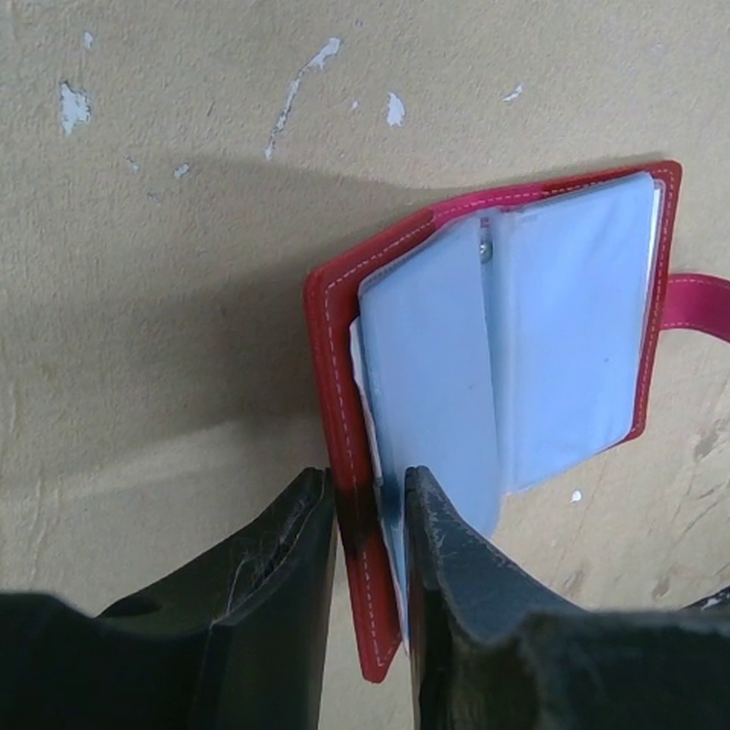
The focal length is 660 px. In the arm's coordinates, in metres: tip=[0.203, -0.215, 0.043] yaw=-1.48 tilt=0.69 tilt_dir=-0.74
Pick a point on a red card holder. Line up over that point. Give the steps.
Red card holder: at (700, 303)
Going straight down, the gripper lands at: (369, 481)
Gap right in the picture ≈ 0.145 m
Gap up in the picture ≈ 0.015 m
Picture right, in the arm's axes = (cos(yaw), sin(yaw)) = (cos(-1.48), sin(-1.48)) = (0.091, -0.996)
Picture up, in the arm's axes = (-sin(yaw), cos(yaw)) = (0.996, 0.091)
Move = gap right · picture right + gap up · picture up = 0.145 · (0.091, -0.996) + 0.015 · (0.996, 0.091) = (0.028, -0.143) m
Target = tip + move = (0.203, -0.215) + (0.028, -0.143) = (0.231, -0.358) m
Distance to move = √(0.028² + (-0.143)²) = 0.146 m
Lined up before moving (within 0.02 m)? 0.146 ≥ 0.02, so no
